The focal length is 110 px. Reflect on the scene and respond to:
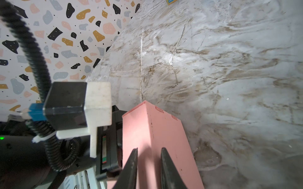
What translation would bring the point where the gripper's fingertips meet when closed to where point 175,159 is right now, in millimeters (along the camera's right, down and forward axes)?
(29, 13, 15)

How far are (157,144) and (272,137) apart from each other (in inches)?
5.71

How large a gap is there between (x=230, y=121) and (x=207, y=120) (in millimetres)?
29

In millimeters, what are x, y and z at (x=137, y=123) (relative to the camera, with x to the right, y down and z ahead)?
(-12, 29, 109)

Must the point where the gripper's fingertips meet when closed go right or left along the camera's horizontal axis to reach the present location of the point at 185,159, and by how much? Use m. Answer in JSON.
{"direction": "right", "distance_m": 0.046}

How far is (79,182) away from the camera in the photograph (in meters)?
0.256

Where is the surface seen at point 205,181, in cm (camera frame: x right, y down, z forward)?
(7.6, 11.2, 14.3)

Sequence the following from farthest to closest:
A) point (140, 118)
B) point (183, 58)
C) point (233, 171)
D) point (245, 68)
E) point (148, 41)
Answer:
point (148, 41) > point (183, 58) > point (245, 68) > point (233, 171) > point (140, 118)

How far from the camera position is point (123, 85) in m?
0.328

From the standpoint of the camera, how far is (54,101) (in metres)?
0.075

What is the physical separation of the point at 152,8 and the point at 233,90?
1.432 ft

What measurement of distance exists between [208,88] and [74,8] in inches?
23.00

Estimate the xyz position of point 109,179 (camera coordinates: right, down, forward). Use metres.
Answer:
(-0.045, 0.092, 0.122)

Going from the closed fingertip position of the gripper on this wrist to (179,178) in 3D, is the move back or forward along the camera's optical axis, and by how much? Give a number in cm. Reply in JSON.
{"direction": "back", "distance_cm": 3.2}

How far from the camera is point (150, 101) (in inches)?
9.77

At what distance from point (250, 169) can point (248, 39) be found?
0.630 feet

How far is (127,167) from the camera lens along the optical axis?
7.1 cm

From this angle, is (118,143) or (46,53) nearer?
(118,143)

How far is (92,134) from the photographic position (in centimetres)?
9.9

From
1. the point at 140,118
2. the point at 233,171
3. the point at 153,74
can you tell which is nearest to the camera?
the point at 140,118

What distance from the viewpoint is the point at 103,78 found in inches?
16.45

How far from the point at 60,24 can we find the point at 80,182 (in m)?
0.540

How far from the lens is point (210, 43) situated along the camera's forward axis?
0.226m

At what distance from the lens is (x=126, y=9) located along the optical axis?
547 mm

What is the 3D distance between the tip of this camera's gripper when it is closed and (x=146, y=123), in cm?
2.5

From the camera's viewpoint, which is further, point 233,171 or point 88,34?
point 88,34

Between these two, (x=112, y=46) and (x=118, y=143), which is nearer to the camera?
(x=118, y=143)
